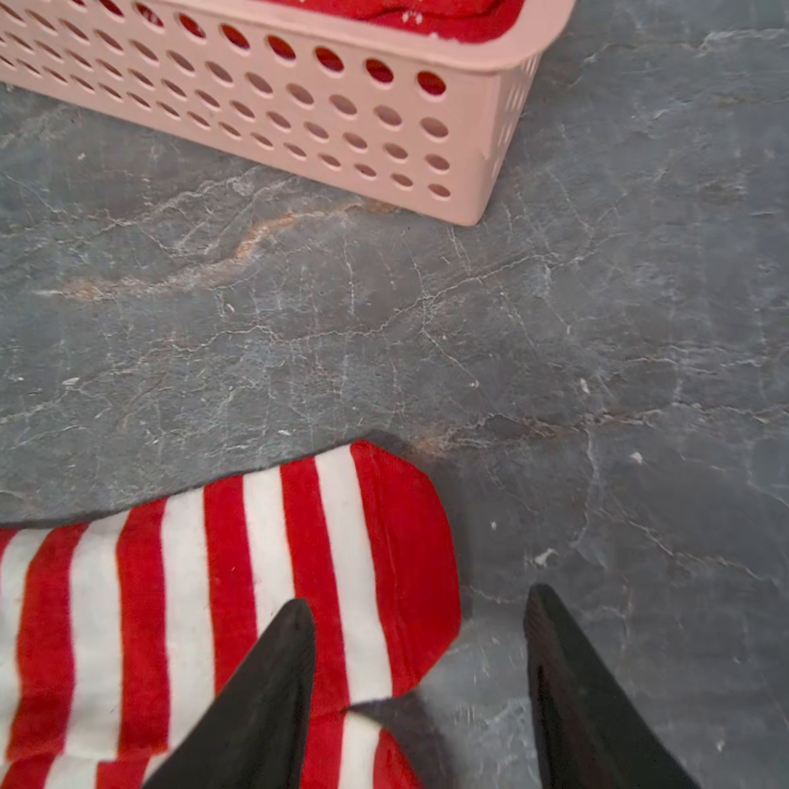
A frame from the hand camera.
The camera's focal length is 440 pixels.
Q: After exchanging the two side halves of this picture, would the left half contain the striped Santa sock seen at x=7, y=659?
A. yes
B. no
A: B
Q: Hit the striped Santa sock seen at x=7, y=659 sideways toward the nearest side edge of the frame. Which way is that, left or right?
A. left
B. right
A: A
